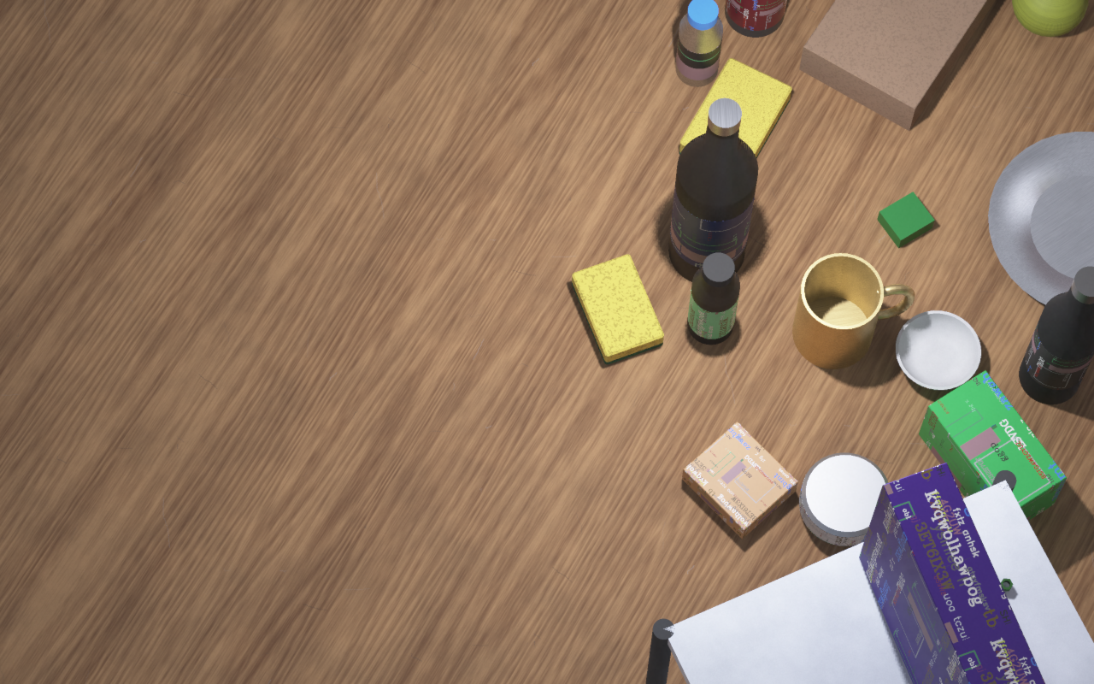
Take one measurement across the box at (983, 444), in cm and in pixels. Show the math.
Physical size ~ 14.0 cm
Endpoints: (947, 395), (1036, 514)
Size in pixels = sqrt((1036 - 947)**2 + (514 - 395)**2) = 149 px
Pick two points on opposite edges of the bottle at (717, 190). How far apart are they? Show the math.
Physical size ~ 7.3 cm
Endpoints: (675, 186), (753, 194)
Size in pixels = sqrt((753 - 675)**2 + (194 - 186)**2) = 78 px
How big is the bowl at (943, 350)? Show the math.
Physical size ~ 8.2 cm
Endpoints: (896, 350), (980, 350)
Size in pixels = 980 - 896 = 84 px
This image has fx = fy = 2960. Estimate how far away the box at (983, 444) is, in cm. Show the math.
Depth = focal length * physical size / size in pixels = 2960 * 14.0 / 149 = 278.1 cm
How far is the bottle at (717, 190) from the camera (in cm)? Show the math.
Depth = focal length * physical size / size in pixels = 2960 * 7.3 / 78 = 277.0 cm
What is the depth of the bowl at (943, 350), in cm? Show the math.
Depth = focal length * physical size / size in pixels = 2960 * 8.2 / 84 = 289.0 cm
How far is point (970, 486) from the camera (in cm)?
280.7
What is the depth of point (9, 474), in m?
2.84
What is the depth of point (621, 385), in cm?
288.1
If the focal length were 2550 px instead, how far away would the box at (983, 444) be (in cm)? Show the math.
Depth = focal length * physical size / size in pixels = 2550 * 14.0 / 149 = 239.6 cm
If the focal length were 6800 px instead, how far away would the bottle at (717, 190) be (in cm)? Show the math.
Depth = focal length * physical size / size in pixels = 6800 * 7.3 / 78 = 636.4 cm
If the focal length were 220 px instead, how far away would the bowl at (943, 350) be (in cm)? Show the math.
Depth = focal length * physical size / size in pixels = 220 * 8.2 / 84 = 21.5 cm
